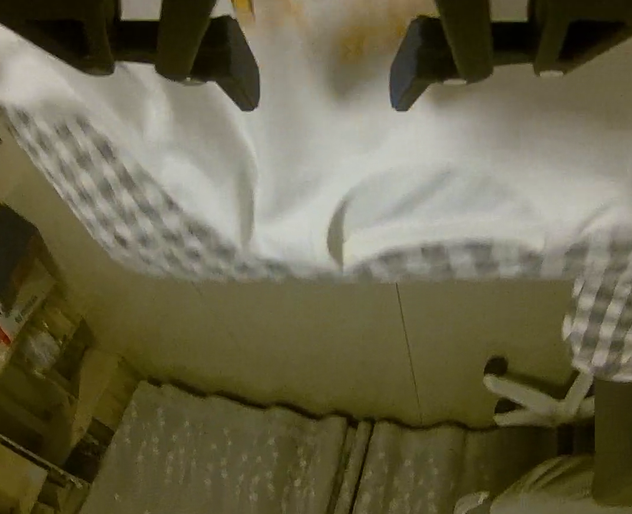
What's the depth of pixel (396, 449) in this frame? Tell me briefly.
The depth is 153.1 centimeters.

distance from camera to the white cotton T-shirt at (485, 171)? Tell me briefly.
The depth is 22.1 centimeters.

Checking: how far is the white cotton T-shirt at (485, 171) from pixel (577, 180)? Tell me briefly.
Approximately 5.3 centimeters.

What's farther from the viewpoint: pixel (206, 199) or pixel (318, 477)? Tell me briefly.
That would be pixel (318, 477).

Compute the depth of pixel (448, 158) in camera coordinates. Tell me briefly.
Roughly 22.1 centimeters from the viewpoint.

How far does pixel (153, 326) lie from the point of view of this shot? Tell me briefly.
Roughly 158.8 centimeters from the viewpoint.

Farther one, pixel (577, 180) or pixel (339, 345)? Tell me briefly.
I think pixel (339, 345).

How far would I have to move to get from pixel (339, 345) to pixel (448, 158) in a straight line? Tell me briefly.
Around 110.3 centimeters, point to point.

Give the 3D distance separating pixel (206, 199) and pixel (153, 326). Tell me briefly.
Roughly 145.7 centimeters in a straight line.

